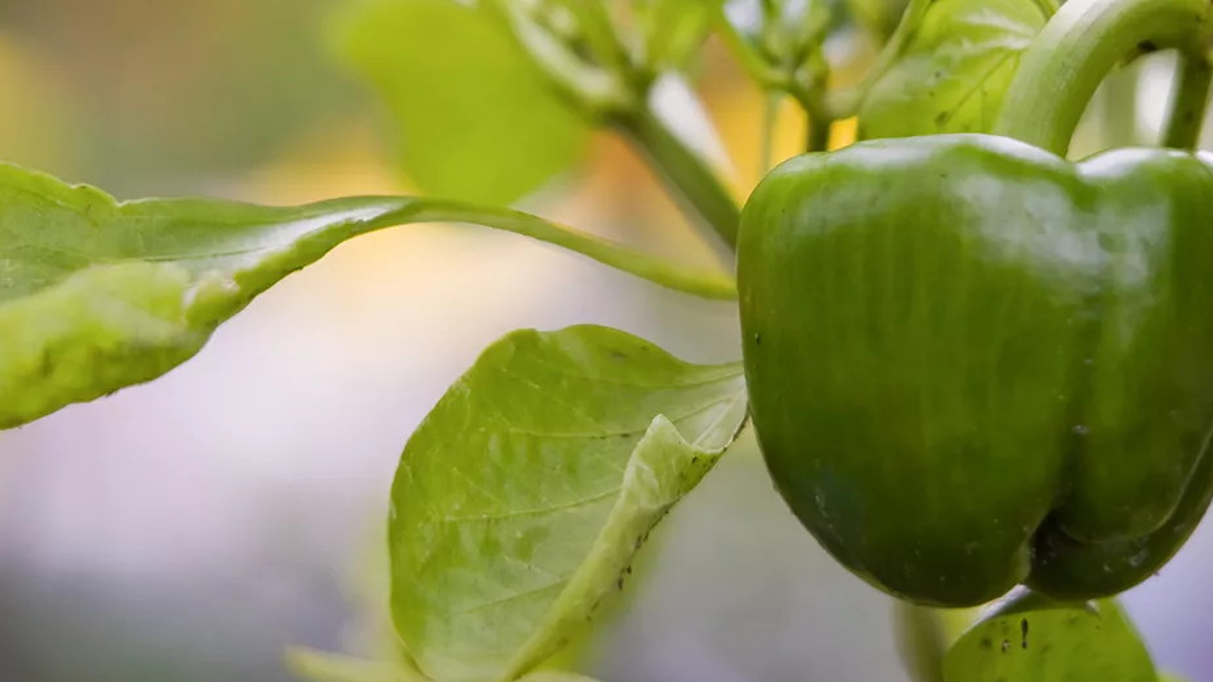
Q: How far does the pepper stem at (x=1106, y=45) sit from the green bell pepper at (x=1006, y=335)? Give it in mm. Answer in JSON.
A: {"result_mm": 45}
Q: The plant stem at (x=571, y=244) — how long is it? Give it in mm. Answer in JSON.
A: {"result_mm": 59}
Q: gripper aperture needed for the plant stem at (x=571, y=244)? Give it in mm. Answer in JSON.
A: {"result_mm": 3}
Q: Tell me: the plant stem at (x=571, y=244) or the pepper stem at (x=1106, y=45), which is nearer the camera? Answer in JSON.
A: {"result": "pepper stem"}
Q: So how far away from us is the green bell pepper at (x=1006, y=335) in this picture? Give it in mm. Answer in JSON.
A: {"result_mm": 359}
